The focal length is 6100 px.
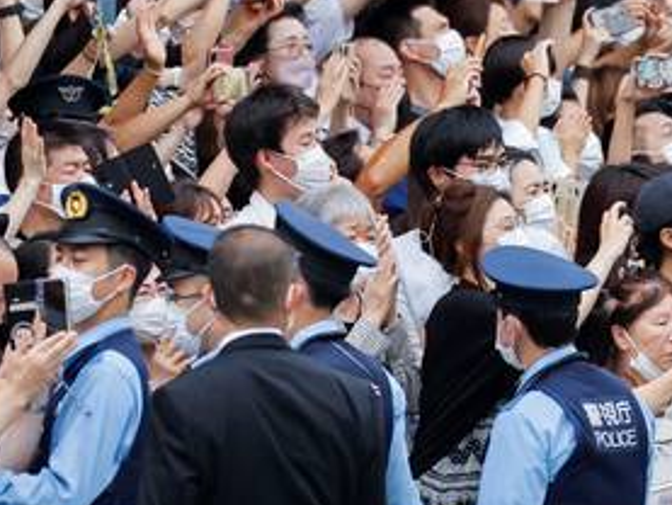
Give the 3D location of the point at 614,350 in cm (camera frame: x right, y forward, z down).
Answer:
(81, 1763, 28)

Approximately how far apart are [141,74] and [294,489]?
7337 mm

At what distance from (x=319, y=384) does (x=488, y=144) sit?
198 inches

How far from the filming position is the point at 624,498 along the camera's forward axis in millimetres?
16040

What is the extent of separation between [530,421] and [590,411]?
0.16 metres

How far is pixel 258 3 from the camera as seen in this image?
22734 millimetres

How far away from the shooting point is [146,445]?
46.8 ft

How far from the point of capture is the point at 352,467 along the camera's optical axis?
46.1 feet

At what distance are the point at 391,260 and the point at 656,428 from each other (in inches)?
38.8

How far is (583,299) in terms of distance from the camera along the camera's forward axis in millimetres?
17665

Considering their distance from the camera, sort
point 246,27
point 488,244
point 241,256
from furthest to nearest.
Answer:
point 246,27, point 488,244, point 241,256

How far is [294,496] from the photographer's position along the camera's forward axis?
13.9 meters

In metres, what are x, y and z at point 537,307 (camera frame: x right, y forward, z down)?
(0.53, 16.19, 0.14)

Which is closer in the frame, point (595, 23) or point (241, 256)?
point (241, 256)

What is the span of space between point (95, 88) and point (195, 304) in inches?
143

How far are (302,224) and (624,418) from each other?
3.79ft

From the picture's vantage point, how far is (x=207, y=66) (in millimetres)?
20904

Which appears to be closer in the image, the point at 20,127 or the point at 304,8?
the point at 20,127

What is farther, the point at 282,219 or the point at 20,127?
the point at 20,127

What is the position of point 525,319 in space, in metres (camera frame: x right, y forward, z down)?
(0.50, 16.27, 0.18)

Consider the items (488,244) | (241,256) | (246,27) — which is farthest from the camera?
(246,27)

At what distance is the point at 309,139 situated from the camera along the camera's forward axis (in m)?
18.8

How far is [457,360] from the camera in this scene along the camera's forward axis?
55.9 ft
